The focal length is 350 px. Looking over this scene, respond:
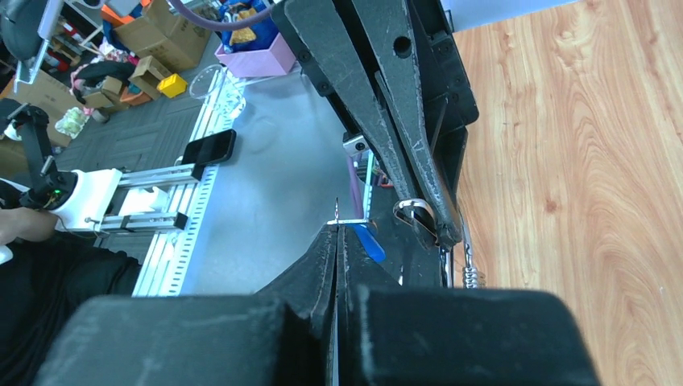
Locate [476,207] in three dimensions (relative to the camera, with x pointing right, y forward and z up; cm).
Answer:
(18.3, 45.7, -2.1)

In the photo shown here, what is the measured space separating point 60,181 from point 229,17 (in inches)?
20.30

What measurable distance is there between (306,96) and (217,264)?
0.37 m

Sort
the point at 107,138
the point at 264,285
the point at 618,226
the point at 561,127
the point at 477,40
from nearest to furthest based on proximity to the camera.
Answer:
the point at 618,226 → the point at 561,127 → the point at 264,285 → the point at 477,40 → the point at 107,138

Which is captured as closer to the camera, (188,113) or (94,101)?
(188,113)

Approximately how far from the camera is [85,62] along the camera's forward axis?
368.9 cm

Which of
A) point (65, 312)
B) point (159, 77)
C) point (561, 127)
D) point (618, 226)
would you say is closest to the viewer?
point (618, 226)

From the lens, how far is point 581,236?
38.9 cm

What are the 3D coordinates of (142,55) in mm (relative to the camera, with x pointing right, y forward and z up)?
(-1565, 2750, 1087)

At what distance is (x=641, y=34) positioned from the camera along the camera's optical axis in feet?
1.52

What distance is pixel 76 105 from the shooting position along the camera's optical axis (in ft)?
11.11

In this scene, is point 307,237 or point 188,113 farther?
point 188,113

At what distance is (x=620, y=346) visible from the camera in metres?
0.33

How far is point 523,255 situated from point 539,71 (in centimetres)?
28.0

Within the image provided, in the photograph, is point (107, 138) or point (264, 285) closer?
point (264, 285)

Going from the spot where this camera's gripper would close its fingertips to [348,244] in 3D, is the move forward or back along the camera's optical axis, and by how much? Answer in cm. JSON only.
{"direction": "back", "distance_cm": 3.3}

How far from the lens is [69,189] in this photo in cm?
76.1

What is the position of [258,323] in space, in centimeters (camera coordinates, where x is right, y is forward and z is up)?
(-0.8, 3.2, -1.3)

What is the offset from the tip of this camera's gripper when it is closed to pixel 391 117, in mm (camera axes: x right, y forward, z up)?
(29, -3, 49)

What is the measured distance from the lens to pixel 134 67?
9.444ft

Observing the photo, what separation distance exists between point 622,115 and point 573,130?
55mm

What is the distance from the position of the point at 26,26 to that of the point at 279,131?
15.77 inches

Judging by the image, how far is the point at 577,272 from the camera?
375mm

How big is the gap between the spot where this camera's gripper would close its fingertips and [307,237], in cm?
40.4

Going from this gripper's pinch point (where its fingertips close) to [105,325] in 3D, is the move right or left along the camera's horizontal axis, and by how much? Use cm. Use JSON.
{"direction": "left", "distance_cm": 1.6}

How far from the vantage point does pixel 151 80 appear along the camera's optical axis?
2.72 meters

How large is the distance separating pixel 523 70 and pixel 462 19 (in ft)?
0.61
